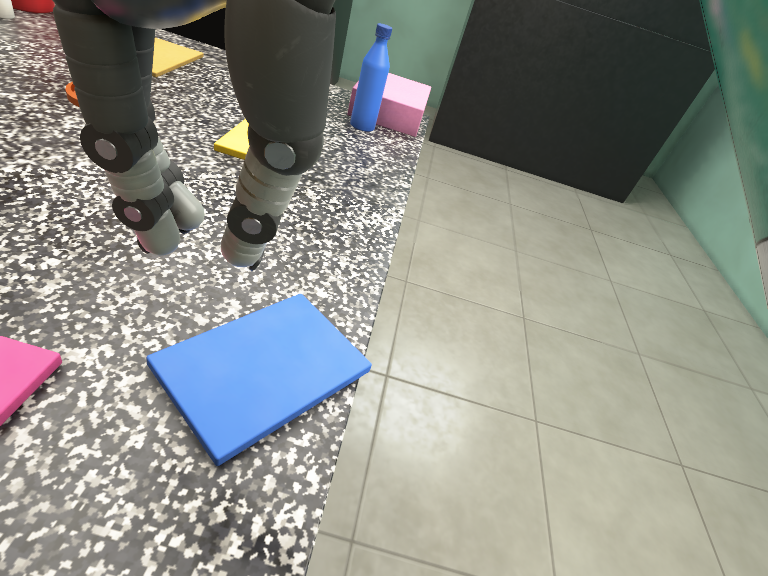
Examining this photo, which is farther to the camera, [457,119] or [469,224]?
[457,119]

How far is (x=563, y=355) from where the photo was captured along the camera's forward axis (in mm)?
1707

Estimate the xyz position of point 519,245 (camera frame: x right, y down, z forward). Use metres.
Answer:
(0.685, -0.215, 2.260)

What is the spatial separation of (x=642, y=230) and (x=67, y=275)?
3.087 m

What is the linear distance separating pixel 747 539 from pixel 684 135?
10.052ft

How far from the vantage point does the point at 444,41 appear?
3291 mm

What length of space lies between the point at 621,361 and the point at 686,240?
158.6 centimetres

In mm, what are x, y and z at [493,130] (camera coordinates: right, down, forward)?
(711, -1022, 2902)

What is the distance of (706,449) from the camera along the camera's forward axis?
5.013 feet

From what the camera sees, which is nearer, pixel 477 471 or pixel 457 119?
pixel 477 471

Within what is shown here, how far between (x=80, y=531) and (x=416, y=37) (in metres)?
3.669

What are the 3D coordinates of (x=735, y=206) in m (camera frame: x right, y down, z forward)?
(2.091, -0.485, 2.660)

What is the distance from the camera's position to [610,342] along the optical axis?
1.844m

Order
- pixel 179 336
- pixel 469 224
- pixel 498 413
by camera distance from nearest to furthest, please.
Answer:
pixel 179 336 < pixel 498 413 < pixel 469 224

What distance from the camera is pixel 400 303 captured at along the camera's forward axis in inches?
66.70

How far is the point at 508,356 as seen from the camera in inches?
64.01

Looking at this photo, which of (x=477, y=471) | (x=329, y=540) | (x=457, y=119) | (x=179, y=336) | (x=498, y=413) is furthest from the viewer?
(x=457, y=119)

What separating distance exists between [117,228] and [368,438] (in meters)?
0.956

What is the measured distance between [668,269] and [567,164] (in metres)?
0.933

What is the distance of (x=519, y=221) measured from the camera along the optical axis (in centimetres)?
246.0

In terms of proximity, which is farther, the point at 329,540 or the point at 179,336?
the point at 329,540

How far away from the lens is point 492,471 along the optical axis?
4.121 feet

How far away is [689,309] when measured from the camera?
2.210 meters
